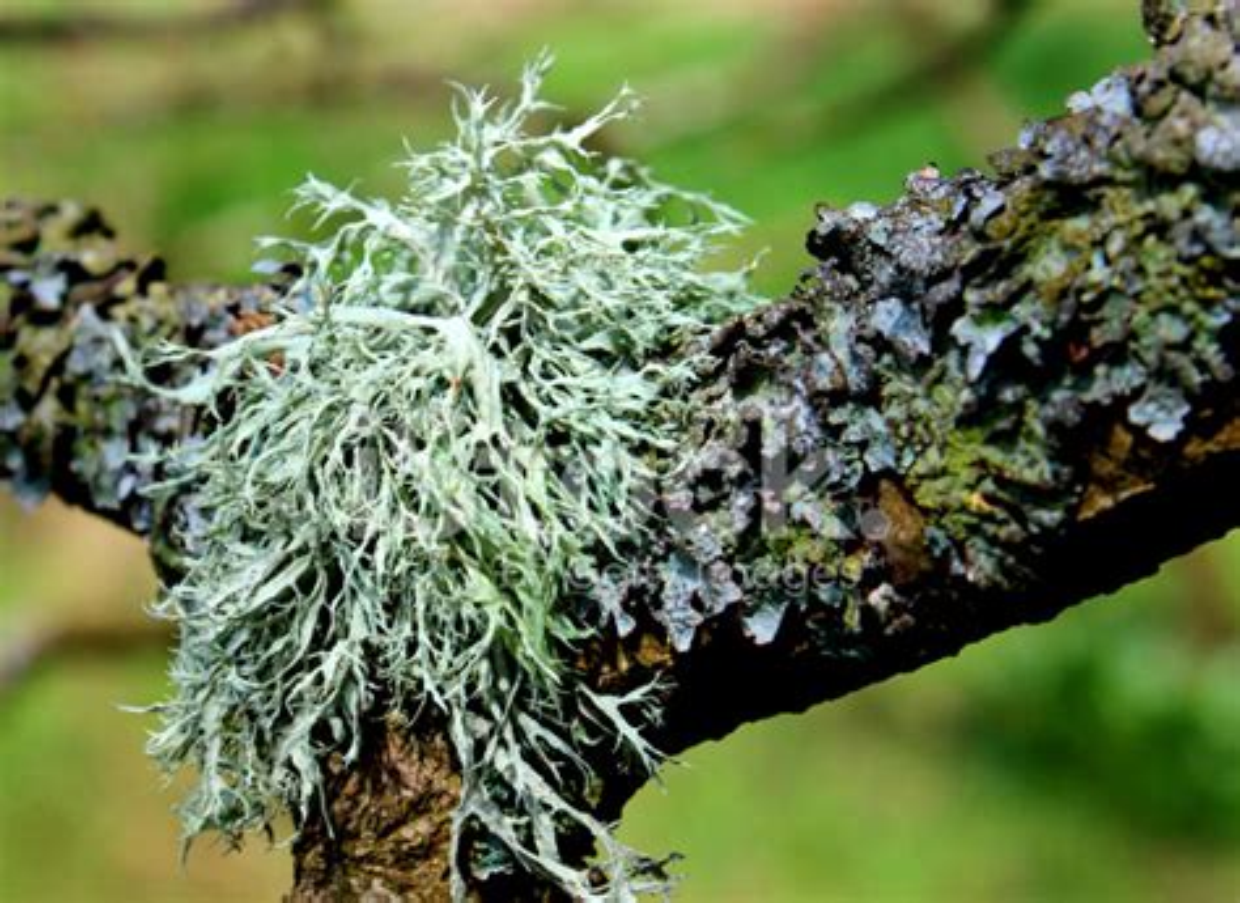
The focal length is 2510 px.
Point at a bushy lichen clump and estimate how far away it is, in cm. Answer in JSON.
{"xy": [435, 480], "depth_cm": 21.6}
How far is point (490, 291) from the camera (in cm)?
22.7
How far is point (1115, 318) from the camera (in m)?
0.193
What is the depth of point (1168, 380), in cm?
19.1
